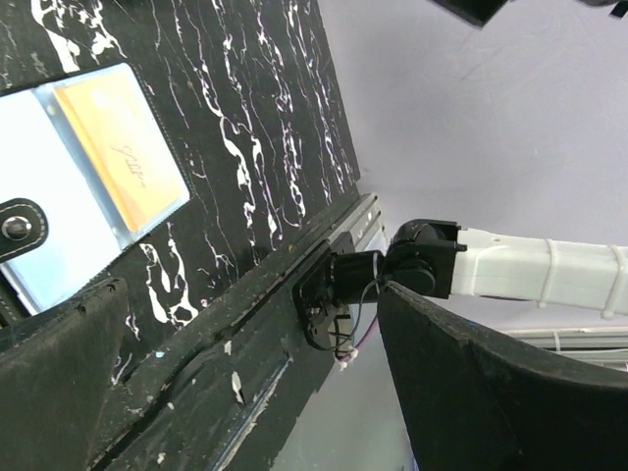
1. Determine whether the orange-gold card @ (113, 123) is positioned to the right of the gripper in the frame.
nope
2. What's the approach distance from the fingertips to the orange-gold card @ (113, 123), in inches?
That'd be 5.1 in.
